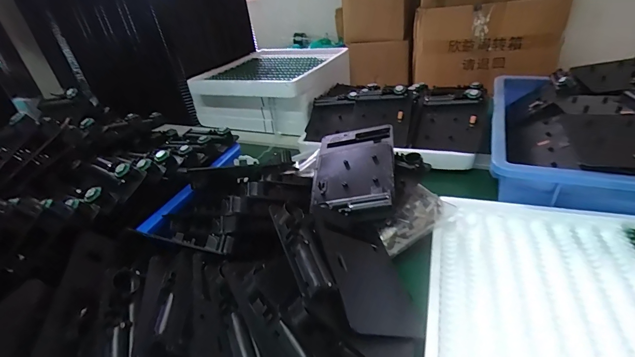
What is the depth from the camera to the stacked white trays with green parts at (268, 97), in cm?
86.4
